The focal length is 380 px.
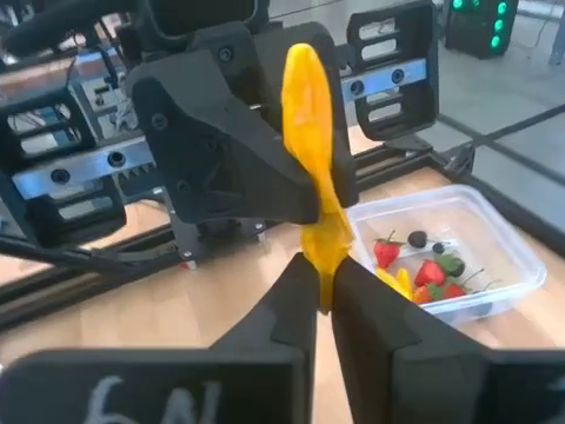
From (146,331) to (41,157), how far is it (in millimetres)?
375

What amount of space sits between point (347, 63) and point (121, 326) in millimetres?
443

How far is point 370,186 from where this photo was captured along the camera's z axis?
0.619 metres

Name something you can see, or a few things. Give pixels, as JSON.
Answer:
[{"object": "clear tupperware", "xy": [467, 262]}]

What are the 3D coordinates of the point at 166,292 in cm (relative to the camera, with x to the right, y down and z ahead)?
(-15.6, 10.8, 51.5)

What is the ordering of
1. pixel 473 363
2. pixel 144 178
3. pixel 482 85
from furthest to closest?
pixel 482 85 > pixel 144 178 > pixel 473 363

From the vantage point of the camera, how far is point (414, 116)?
0.620 feet

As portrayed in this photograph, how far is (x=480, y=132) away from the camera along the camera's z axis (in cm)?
227.7

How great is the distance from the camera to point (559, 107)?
7.728 feet

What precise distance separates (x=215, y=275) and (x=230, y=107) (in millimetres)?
431

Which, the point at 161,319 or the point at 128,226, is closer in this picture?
the point at 161,319

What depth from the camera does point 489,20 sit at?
2907 millimetres

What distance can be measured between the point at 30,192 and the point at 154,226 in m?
0.474

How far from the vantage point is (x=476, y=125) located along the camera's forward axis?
234.6 cm

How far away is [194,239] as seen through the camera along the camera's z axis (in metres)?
0.547

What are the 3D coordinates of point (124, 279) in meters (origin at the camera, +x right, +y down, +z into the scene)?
(-0.221, 0.095, 0.536)

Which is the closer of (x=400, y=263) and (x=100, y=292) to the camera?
(x=400, y=263)

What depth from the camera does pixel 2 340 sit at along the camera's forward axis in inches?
19.50
